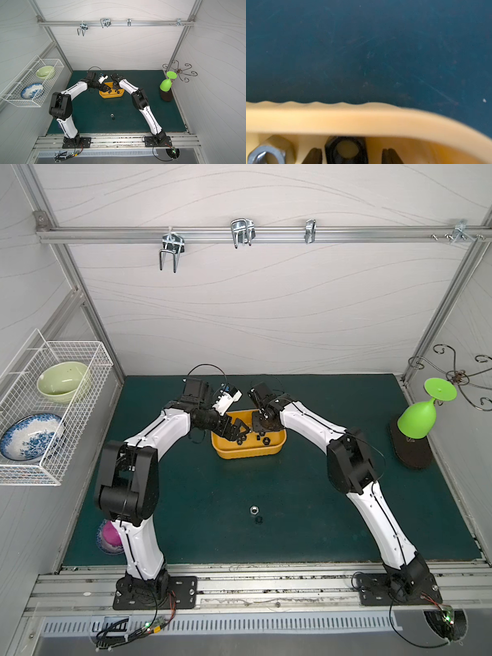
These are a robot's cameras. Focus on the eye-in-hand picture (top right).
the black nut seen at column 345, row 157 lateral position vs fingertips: 0.1 inches to the left
